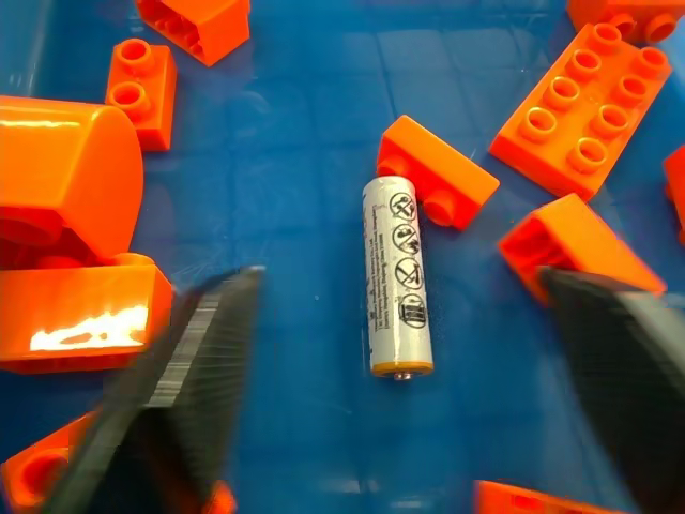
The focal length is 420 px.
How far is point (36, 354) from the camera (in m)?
0.084
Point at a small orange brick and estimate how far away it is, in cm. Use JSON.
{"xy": [438, 172], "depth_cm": 11.4}
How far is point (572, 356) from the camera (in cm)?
8.5
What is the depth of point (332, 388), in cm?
10.6
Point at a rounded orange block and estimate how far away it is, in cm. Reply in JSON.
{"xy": [67, 161], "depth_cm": 8.4}
